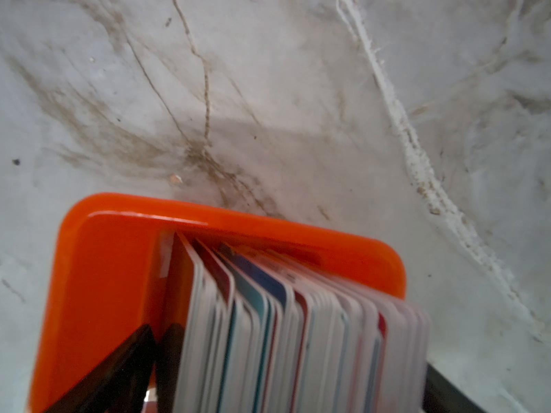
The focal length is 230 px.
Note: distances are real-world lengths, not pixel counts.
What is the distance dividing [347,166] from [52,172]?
128mm

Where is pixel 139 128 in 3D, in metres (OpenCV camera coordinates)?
(-0.059, -0.032, 0.097)

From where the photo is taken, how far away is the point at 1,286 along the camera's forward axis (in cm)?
9.0

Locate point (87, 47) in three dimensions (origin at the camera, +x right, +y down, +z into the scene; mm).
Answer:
(-80, -63, 94)

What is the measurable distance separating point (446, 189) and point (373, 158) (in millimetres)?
39

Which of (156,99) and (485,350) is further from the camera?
(485,350)

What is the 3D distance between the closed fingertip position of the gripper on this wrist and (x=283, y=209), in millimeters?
50

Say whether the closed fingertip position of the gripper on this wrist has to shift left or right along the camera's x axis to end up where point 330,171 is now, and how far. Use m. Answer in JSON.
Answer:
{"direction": "right", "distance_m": 0.031}

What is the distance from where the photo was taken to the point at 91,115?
9.4 cm

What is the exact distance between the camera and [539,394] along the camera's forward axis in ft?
0.40

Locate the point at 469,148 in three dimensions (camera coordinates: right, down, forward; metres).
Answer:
(0.095, -0.027, 0.118)

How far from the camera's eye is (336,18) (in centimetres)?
10.9

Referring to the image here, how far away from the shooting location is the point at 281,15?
10.5cm

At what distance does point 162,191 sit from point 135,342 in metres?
0.05

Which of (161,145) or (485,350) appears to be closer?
(161,145)

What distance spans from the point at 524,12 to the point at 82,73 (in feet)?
0.70

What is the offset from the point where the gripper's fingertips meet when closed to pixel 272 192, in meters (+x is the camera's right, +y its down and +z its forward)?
(0.004, -0.056, 0.010)

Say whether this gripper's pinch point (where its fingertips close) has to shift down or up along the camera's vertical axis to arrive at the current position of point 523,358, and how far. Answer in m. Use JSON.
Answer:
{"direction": "down", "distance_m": 0.021}

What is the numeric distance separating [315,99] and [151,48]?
75 millimetres

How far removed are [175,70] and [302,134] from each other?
0.06m

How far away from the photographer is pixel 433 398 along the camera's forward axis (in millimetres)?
64

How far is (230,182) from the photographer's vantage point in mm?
102

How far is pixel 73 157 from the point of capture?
0.09 m

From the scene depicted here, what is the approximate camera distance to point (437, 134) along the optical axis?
115mm

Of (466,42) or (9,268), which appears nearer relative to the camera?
(9,268)
